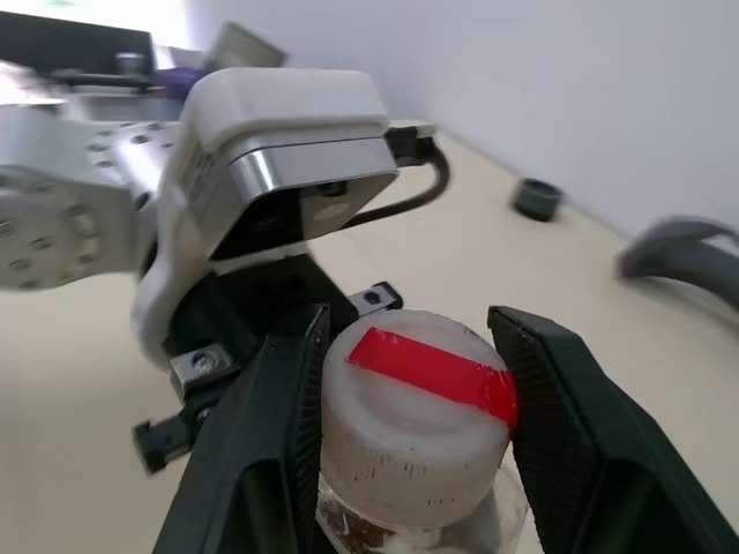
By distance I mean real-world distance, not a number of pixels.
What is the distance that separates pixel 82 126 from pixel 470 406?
0.182 meters

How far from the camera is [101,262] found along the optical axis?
0.176 metres

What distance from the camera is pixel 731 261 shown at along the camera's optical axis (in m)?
0.462

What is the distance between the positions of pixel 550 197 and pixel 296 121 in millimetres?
538

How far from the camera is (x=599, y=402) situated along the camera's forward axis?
65mm

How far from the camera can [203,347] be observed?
0.131 meters

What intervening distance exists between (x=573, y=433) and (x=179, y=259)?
11.2 centimetres

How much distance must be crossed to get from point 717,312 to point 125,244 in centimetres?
57.2

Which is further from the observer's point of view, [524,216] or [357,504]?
[524,216]

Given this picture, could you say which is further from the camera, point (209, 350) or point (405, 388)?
point (209, 350)

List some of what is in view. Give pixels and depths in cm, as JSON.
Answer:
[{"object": "cap", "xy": [418, 416], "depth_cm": 8.0}]

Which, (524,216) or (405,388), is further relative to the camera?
(524,216)

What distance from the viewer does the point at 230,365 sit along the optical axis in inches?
4.96

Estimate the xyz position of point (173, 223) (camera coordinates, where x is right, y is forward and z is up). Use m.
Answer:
(-0.052, 0.122, 0.014)

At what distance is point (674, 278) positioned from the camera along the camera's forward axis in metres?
0.497

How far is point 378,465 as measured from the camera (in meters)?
0.078

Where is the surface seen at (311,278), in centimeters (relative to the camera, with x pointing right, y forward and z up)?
(-1.8, 15.0, -0.1)

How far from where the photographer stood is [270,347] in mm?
77
